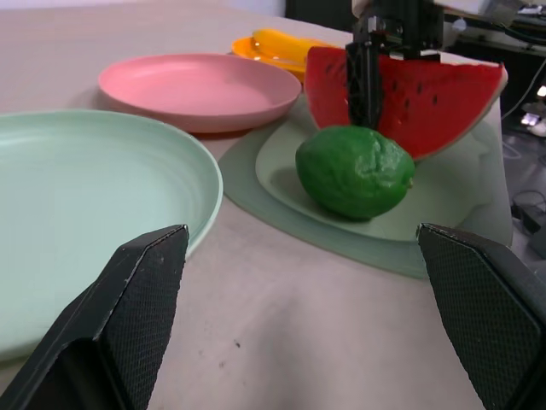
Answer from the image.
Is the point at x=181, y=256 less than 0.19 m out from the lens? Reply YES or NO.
YES
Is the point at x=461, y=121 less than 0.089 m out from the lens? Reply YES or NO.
NO
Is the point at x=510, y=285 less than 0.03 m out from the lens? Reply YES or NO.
NO
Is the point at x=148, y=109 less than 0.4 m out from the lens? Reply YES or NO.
YES
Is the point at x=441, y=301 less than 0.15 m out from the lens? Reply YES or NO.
YES
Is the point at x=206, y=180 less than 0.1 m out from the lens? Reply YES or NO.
NO
